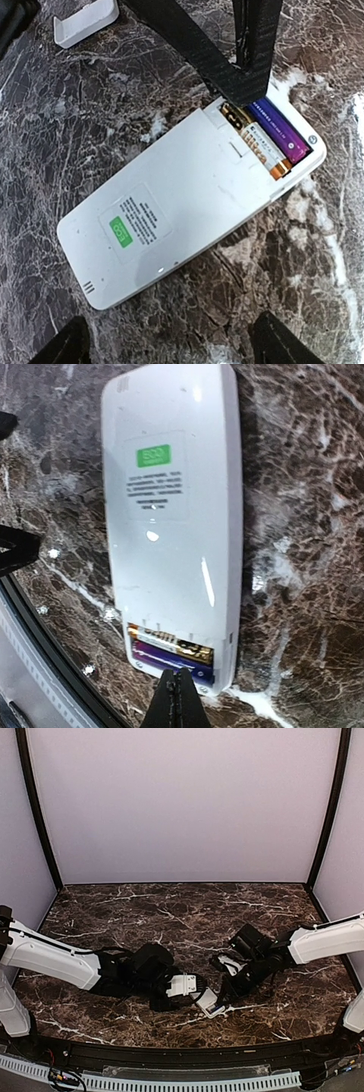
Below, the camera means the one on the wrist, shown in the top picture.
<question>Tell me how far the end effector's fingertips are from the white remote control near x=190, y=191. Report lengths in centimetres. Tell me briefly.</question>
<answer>Around 5.9 cm to the white remote control near x=190, y=191.</answer>
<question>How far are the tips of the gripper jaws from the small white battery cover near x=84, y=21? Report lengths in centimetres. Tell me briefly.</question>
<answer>21.3 cm in a straight line.</answer>
